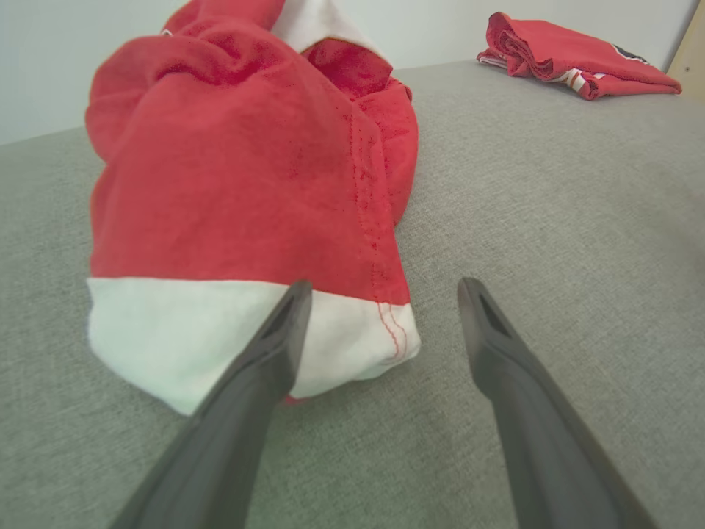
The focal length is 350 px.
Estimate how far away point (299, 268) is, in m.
0.114
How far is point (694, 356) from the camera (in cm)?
16.3
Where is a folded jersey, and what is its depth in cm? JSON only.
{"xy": [570, 62], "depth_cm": 35.4}
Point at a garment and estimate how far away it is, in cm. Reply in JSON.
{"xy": [241, 184], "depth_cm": 11.0}
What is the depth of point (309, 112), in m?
0.130
